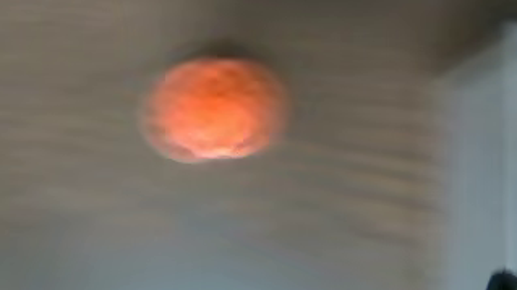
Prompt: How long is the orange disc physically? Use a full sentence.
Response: The longest measurement of the orange disc is around 79 mm.

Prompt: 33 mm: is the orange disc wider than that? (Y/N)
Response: Y

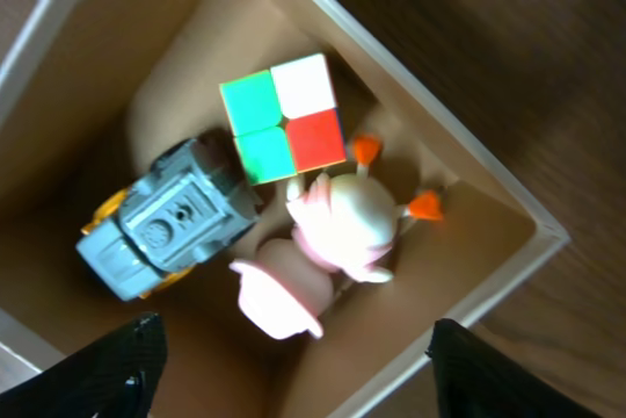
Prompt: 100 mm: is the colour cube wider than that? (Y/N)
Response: N

